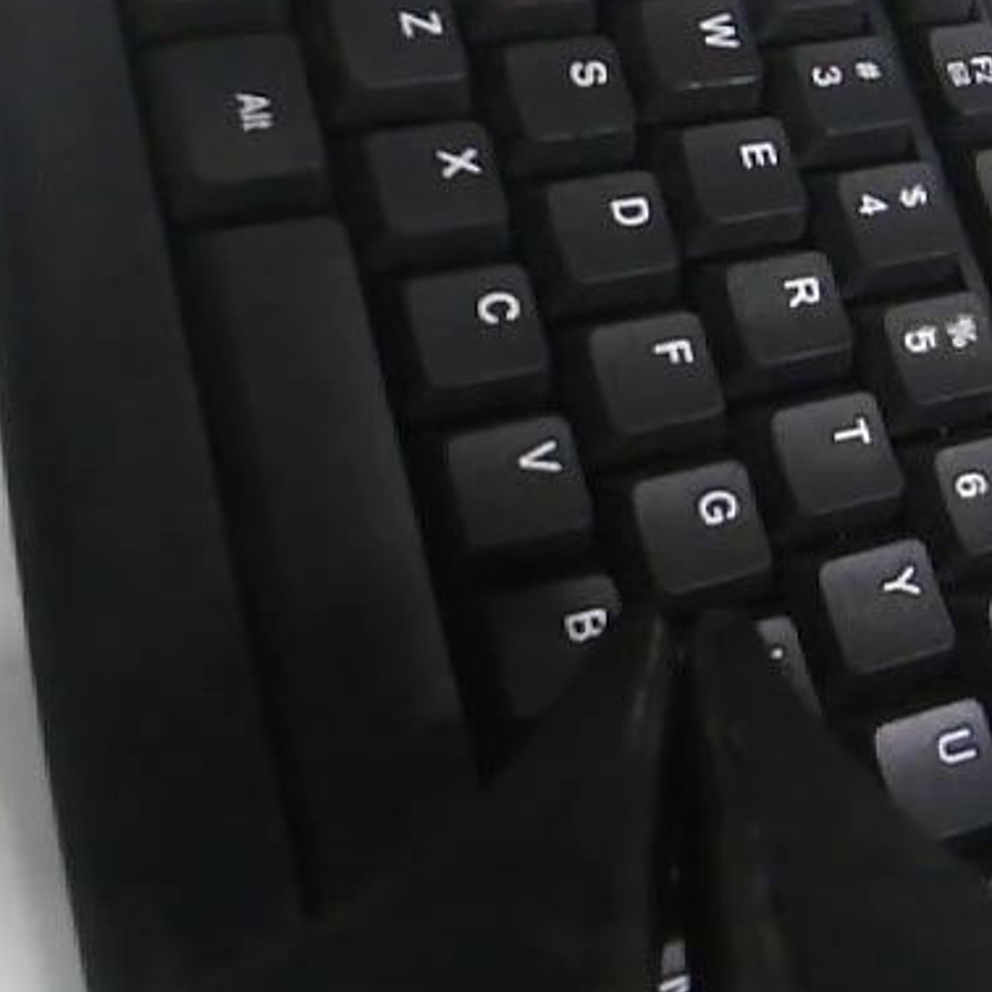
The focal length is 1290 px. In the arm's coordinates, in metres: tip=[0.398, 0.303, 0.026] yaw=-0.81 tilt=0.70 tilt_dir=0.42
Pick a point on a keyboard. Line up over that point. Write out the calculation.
Keyboard: at (615, 203)
Spot straight below the gripper: (624, 778)
Gap right in the picture ≈ -0.003 m
Gap up in the picture ≈ 0.068 m
Picture right, in the arm's axes = (cos(yaw), sin(yaw)) = (cos(-0.81), sin(-0.81)) = (0.689, -0.724)
Picture up, in the arm's axes = (-sin(yaw), cos(yaw)) = (0.724, 0.689)
Move = gap right × picture right + gap up × picture up = -0.003 × (0.689, -0.724) + 0.068 × (0.724, 0.689) = (0.047, 0.049) m
Goal = tip + move = (0.398, 0.303) + (0.047, 0.049) = (0.445, 0.352) m
Distance to move = √(0.047² + 0.049²) = 0.068 m
Already lined up (within 0.02 m)? 0.068 ≥ 0.02, so no
